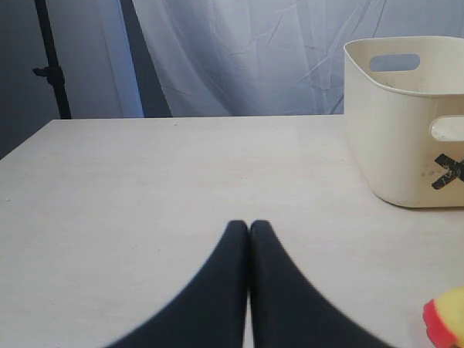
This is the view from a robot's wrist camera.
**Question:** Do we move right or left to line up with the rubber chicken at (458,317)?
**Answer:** right

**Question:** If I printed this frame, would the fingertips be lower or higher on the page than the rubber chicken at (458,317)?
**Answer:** higher

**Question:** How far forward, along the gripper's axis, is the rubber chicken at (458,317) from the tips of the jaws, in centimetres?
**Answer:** 11.7

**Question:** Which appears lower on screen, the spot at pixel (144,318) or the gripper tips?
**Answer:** the spot at pixel (144,318)

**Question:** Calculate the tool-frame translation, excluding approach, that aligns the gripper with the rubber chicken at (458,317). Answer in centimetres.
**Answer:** 15.3 right; 14.3 down

